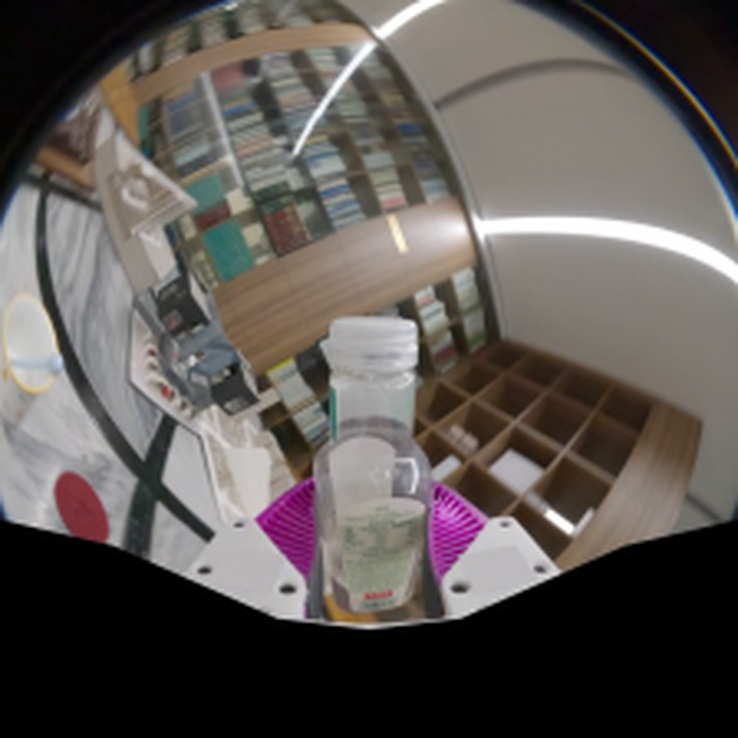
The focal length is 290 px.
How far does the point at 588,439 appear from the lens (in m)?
1.886

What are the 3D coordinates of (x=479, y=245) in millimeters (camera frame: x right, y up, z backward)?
(1166, 1303, -2708)

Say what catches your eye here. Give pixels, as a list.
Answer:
- white table (67, 397)
- clear plastic water bottle (370, 446)

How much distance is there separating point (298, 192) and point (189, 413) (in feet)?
6.785

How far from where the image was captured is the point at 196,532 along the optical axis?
0.366 m

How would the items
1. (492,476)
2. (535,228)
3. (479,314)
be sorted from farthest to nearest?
(479,314), (535,228), (492,476)

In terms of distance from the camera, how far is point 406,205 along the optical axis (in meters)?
2.306

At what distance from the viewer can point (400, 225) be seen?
231.5cm

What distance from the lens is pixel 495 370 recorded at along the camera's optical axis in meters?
2.831

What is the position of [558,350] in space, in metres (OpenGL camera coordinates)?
(2.018, 0.185, -2.596)

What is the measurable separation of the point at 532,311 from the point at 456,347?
0.969 meters

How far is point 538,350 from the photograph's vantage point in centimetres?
275.8

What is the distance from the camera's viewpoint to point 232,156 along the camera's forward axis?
1584mm

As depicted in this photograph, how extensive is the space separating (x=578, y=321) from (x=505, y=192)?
1.414m

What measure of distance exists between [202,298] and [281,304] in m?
1.578

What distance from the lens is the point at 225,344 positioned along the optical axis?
0.573 m

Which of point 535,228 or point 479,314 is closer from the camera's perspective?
point 535,228

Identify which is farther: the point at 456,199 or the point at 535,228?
the point at 456,199
